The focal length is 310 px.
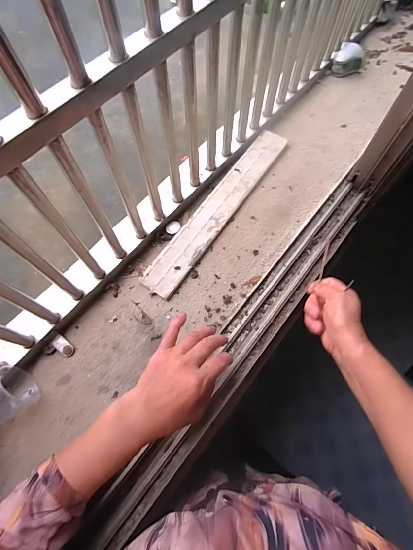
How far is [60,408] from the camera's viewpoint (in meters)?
0.459

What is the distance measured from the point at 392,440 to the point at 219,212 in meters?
0.424

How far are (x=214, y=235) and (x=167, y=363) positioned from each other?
0.280m

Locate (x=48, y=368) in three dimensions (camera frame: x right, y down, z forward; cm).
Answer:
(-25.0, 14.7, 48.6)

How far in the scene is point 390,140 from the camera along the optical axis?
0.475 metres

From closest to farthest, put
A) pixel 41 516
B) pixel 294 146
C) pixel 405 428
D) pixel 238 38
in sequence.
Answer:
pixel 41 516, pixel 405 428, pixel 238 38, pixel 294 146

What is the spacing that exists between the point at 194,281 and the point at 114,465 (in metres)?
0.291

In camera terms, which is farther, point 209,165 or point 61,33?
point 209,165

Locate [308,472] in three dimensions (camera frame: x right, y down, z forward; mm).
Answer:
(409, 789, 1239)

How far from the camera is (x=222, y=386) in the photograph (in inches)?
16.90

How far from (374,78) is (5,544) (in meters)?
1.037

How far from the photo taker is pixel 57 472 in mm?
308

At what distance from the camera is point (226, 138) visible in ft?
1.913

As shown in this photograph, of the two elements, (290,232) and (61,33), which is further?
(290,232)

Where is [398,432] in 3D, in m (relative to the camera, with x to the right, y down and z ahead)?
(0.212, 0.174, 0.341)

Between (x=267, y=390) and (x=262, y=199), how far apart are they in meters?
1.051

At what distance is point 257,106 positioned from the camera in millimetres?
609

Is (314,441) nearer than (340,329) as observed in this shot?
No

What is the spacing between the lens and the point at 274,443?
133.4 centimetres

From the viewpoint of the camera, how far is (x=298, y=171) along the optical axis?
24.38 inches

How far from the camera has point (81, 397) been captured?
461 mm

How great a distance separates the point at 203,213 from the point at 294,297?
0.233 meters

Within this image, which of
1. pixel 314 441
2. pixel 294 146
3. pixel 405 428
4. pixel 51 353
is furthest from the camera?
pixel 314 441
